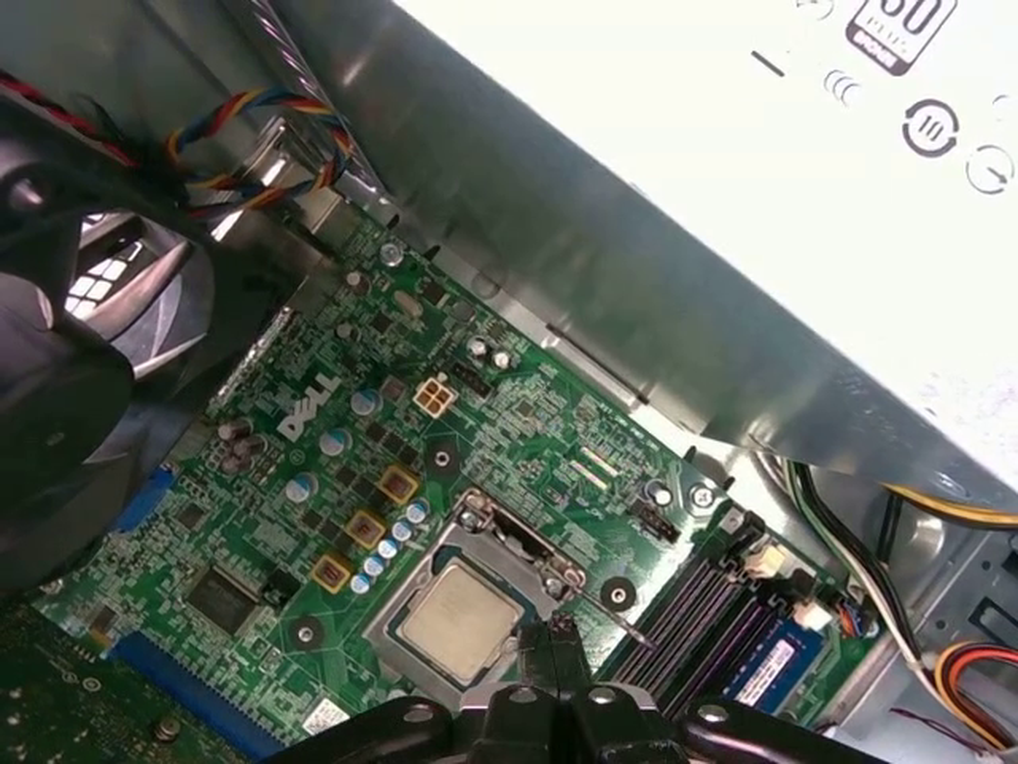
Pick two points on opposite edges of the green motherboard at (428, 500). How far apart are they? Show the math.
Physical size ≈ 16.0 cm
Edge pixels: (253, 722), (545, 352)
Size in pixels = √((545 − 253)² + (722 − 352)²) = 471 px
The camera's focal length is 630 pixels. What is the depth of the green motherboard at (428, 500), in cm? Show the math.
Distance = focal length × physical size ÷ size in pixels = 630 × 16.0 ÷ 471 = 21.4 cm
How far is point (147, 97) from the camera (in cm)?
12.5
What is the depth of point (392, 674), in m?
0.210
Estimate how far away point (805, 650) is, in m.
0.190
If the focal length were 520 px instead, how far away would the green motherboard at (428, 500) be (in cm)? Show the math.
Distance = focal length × physical size ÷ size in pixels = 520 × 16.0 ÷ 471 = 17.7 cm
